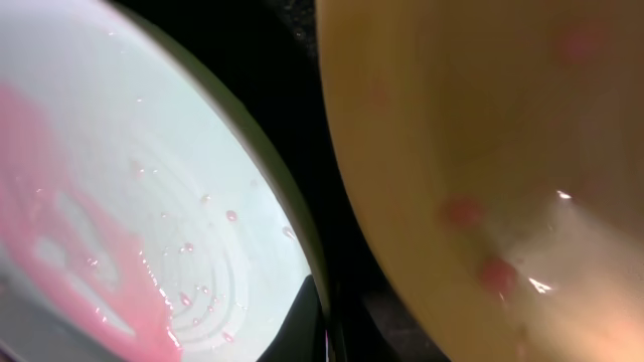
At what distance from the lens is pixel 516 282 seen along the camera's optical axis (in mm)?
79

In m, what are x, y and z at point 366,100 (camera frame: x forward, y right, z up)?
(0.073, 0.011, 0.018)

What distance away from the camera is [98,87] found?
9.0cm

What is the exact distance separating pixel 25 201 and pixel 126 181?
1.88 inches

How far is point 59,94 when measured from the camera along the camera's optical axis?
9.5 cm

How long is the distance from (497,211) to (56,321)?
0.171m

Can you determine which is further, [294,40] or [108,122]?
[108,122]

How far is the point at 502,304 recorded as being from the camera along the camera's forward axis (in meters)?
0.080

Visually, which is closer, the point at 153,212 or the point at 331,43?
the point at 331,43

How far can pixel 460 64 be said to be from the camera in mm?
63

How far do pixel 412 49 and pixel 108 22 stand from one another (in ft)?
0.245

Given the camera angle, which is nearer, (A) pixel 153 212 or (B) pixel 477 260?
(B) pixel 477 260

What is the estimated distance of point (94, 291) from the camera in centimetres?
12.8

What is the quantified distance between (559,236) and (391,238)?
0.037 meters

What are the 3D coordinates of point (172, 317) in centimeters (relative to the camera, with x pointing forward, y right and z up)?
(12.1, -5.5, -5.1)

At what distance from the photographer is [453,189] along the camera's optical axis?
73 millimetres

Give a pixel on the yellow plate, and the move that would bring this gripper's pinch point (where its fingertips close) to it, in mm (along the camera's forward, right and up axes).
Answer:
(483, 131), offset (-28, 34, 45)

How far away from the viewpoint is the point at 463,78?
0.210 ft
